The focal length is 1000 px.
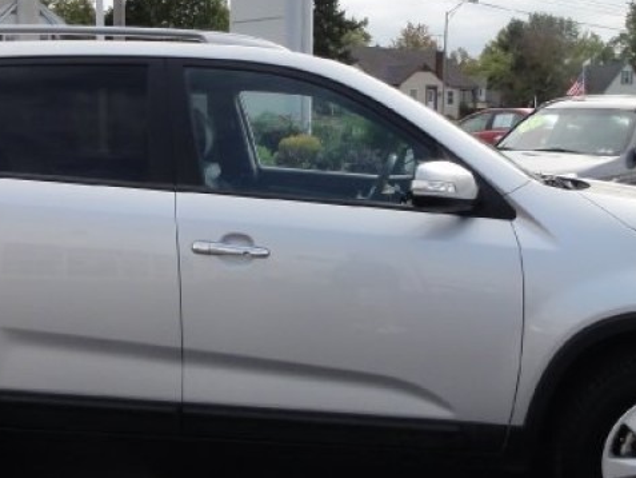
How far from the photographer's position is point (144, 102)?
3500mm

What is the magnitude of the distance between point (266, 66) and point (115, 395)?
49.8 inches

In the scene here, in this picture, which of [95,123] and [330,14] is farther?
[330,14]

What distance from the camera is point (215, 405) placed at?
133 inches

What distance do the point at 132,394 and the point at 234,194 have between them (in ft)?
2.52

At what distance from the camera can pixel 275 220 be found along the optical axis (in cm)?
331

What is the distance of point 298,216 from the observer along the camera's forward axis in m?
3.31

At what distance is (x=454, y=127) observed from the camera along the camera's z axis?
3.53 m

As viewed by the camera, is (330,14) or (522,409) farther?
(330,14)

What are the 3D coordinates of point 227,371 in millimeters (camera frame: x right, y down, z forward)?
(-306, 445, 3364)

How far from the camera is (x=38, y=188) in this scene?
3389mm

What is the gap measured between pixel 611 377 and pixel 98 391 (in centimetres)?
171

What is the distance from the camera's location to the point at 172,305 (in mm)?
3319

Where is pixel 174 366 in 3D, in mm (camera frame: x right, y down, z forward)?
(-488, 430, 3376)

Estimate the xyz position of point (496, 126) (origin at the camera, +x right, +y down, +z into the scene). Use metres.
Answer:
(4.30, -2.73, 24.28)

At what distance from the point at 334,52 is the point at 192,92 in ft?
200

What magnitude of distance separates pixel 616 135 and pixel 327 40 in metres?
55.5

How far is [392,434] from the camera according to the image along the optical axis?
3357 mm

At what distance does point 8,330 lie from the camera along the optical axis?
3.37 metres

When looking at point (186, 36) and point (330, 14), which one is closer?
point (186, 36)

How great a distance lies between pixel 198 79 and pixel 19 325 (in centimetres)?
105
